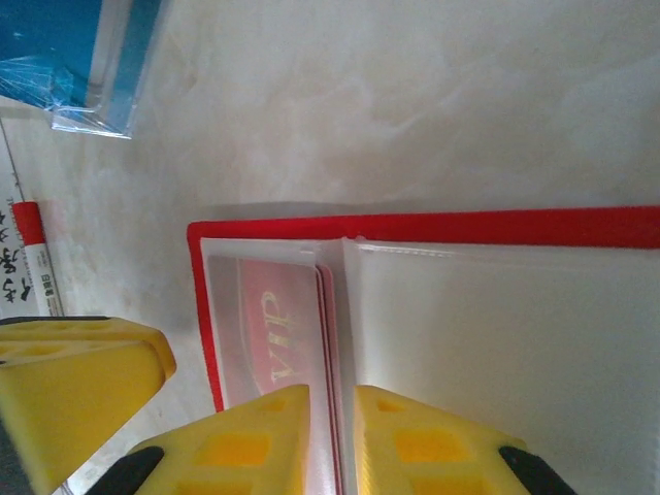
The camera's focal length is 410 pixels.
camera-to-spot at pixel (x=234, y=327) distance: 14 cm
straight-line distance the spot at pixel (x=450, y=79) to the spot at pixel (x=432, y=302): 5 cm
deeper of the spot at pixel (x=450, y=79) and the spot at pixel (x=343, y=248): The spot at pixel (x=343, y=248)
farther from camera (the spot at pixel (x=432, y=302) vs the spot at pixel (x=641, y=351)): The spot at pixel (x=432, y=302)
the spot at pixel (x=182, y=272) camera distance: 18 cm
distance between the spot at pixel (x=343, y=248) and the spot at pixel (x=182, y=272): 10 cm
